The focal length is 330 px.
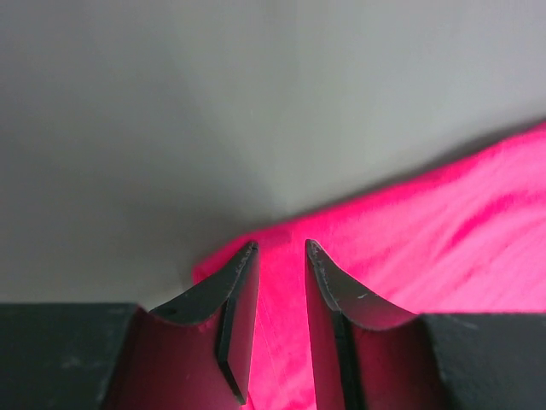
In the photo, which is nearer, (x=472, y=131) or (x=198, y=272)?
(x=198, y=272)

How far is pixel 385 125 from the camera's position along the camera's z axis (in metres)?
0.171

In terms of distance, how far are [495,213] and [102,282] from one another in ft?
0.854

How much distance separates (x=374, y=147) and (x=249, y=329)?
11.0 cm

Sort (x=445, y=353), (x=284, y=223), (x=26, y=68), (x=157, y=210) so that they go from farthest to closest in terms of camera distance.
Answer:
1. (x=284, y=223)
2. (x=157, y=210)
3. (x=26, y=68)
4. (x=445, y=353)

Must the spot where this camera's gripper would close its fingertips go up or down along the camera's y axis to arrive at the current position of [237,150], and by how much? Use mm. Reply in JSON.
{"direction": "up", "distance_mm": 41}

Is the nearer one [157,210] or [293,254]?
[157,210]

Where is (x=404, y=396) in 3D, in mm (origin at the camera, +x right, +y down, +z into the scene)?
(14, 21, 37)

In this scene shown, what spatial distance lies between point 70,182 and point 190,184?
0.039 m

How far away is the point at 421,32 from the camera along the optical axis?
164 millimetres

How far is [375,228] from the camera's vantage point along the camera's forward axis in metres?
0.186

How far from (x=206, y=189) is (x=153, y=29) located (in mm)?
56

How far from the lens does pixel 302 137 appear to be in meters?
0.145

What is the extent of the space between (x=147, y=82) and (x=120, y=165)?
0.092ft

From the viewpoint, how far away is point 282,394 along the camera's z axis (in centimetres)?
19.4

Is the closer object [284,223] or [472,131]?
[284,223]

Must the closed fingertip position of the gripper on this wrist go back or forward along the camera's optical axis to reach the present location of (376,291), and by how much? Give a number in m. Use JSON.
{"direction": "forward", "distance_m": 0.054}

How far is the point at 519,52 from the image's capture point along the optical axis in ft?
0.715

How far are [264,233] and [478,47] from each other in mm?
167

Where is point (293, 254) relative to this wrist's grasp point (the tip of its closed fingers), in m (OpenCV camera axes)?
(0.007, 0.005, 0.014)

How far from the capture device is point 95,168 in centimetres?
10.6

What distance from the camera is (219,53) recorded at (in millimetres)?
115

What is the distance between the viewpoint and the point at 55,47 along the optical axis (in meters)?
0.091

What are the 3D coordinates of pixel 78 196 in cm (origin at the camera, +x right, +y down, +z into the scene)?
(-6.4, -0.3, 10.6)

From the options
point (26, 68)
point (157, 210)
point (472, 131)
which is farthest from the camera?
point (472, 131)

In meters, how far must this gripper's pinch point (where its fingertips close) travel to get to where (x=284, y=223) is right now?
0.013

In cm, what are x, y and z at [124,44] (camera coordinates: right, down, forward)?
(-4.6, -4.8, 9.9)
